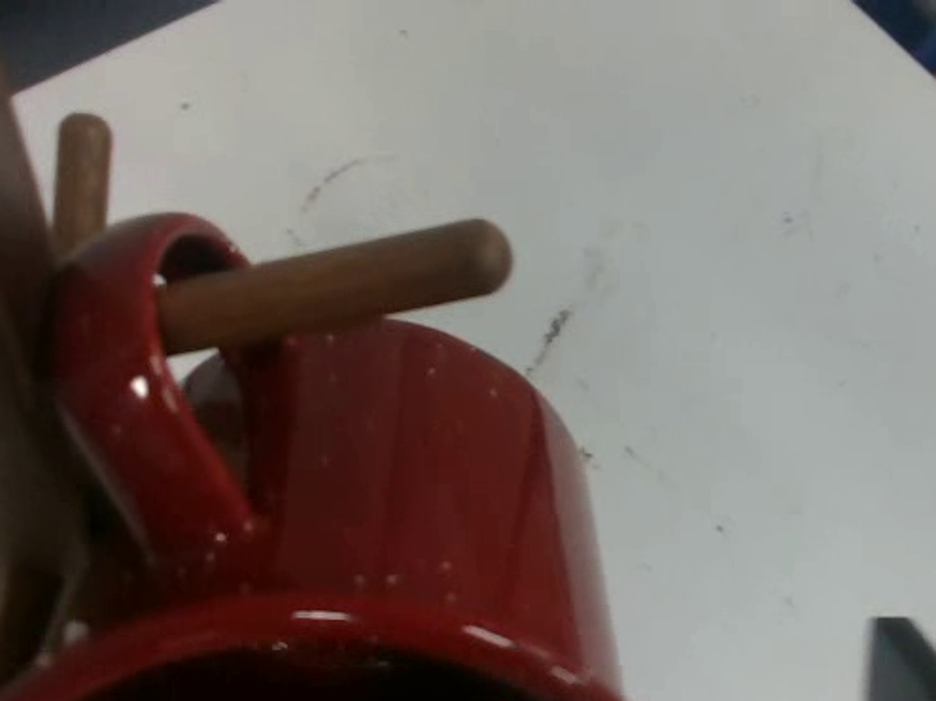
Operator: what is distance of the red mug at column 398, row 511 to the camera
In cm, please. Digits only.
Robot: 15.8
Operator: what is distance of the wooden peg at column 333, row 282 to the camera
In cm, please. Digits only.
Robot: 13.8
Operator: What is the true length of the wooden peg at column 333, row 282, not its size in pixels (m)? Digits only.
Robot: 0.046
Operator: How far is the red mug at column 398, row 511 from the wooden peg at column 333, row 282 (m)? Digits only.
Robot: 0.035
